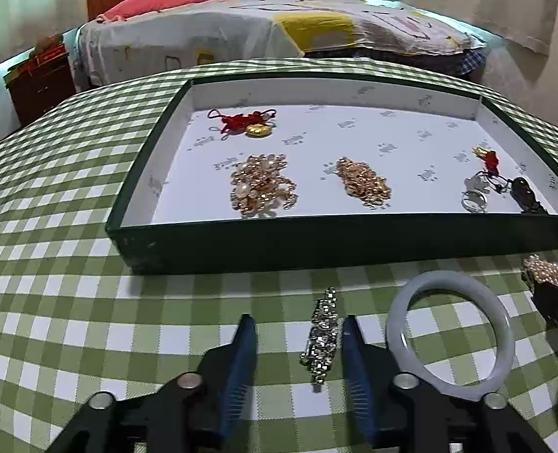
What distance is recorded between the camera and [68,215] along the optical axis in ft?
0.603

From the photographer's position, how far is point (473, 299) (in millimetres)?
130

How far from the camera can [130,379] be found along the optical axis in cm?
10.8

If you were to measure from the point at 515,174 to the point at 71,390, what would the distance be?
1.193 ft

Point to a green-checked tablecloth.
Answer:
(30, 326)

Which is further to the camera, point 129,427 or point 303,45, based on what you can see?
point 303,45

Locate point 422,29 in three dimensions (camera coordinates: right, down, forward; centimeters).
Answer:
(55.2, -80.9, 92.2)

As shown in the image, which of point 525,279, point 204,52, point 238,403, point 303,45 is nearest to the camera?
point 238,403

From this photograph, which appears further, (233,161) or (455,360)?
(233,161)

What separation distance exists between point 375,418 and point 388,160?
0.195 metres

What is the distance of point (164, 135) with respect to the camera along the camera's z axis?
0.672 feet

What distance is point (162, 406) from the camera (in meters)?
0.064

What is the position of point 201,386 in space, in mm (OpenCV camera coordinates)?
(-22, 44, 74)

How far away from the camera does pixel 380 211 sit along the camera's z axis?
177mm

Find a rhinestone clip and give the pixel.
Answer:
(323, 331)

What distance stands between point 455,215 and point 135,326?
160 mm

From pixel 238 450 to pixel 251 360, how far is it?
37 millimetres

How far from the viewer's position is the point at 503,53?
1.091 m

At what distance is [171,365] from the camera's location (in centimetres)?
11.4
